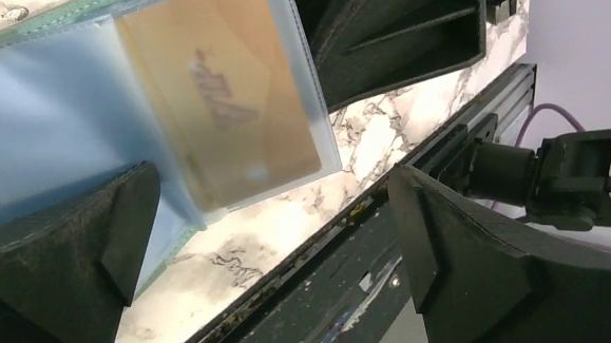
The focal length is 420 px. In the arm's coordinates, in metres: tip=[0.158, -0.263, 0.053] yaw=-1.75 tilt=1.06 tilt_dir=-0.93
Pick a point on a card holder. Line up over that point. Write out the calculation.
Card holder: pixel (46, 118)
Spot straight below the gripper: (247, 168)
Offset right in the image ≈ -0.058 m
Offset up in the image ≈ 0.025 m
Image right, in the arm's axes = (cos(yaw), sin(yaw)) = (cos(-1.75), sin(-1.75)) = (-0.178, -0.984)
Image up, in the arm's axes = (-sin(yaw), cos(yaw)) = (0.984, -0.178)
Move = offset right × image right + offset up × image up = -0.058 × (-0.178, -0.984) + 0.025 × (0.984, -0.178) = (0.035, 0.053) m
New position = tip + move = (0.158, -0.263) + (0.035, 0.053) = (0.193, -0.210) m
Distance to move = √(0.035² + 0.053²) = 0.064 m
Already lined up (within 0.02 m)? 0.064 ≥ 0.02, so no
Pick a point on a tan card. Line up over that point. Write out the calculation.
Tan card: pixel (230, 102)
Spot straight below the gripper: (247, 168)
Offset right in the image ≈ -0.008 m
Offset up in the image ≈ 0.027 m
Image right, in the arm's axes = (cos(yaw), sin(yaw)) = (cos(-1.75), sin(-1.75)) = (-0.178, -0.984)
Image up, in the arm's axes = (-sin(yaw), cos(yaw)) = (0.984, -0.178)
Move = offset right × image right + offset up × image up = -0.008 × (-0.178, -0.984) + 0.027 × (0.984, -0.178) = (0.028, 0.003) m
New position = tip + move = (0.158, -0.263) + (0.028, 0.003) = (0.186, -0.260) m
Distance to move = √(0.028² + 0.003²) = 0.028 m
Already lined up (within 0.02 m)? 0.028 ≥ 0.02, so no
